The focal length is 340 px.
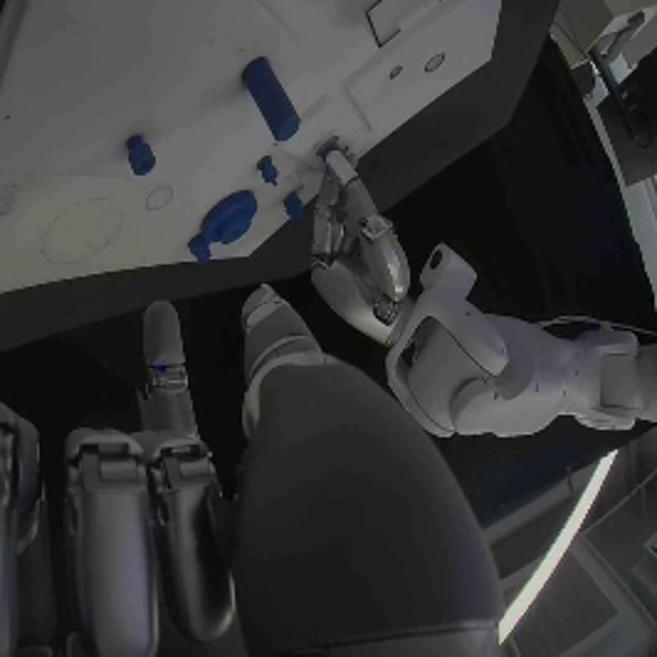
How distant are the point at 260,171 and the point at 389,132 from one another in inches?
7.06

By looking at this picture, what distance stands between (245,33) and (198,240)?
206 millimetres

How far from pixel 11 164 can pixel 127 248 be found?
159 mm

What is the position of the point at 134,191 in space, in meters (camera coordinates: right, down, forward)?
(-0.127, -0.081, 0.197)

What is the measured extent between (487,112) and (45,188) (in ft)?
2.079

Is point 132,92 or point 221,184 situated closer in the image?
point 132,92

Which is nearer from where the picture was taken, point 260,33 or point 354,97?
point 260,33

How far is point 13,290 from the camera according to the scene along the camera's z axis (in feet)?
0.576

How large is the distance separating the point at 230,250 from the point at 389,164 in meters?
0.269

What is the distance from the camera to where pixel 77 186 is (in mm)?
153

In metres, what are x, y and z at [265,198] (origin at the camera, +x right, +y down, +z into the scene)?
(-0.064, -0.116, 0.356)

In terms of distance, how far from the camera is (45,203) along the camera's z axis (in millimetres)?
143

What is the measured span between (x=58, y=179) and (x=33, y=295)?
0.120m

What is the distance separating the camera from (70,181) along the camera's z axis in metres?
0.146

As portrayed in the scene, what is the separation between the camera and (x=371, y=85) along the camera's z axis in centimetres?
26.2

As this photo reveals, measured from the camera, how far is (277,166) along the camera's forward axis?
1.011 feet

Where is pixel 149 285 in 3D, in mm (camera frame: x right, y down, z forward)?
(-204, -46, 347)

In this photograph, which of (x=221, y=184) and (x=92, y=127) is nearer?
(x=92, y=127)

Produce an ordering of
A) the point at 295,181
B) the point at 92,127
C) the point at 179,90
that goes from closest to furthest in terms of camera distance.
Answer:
1. the point at 92,127
2. the point at 179,90
3. the point at 295,181

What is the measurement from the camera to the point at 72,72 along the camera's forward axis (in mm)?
92

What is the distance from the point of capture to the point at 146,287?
352mm

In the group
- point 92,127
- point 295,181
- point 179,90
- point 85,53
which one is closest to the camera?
point 85,53

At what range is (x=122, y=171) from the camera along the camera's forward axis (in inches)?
6.18
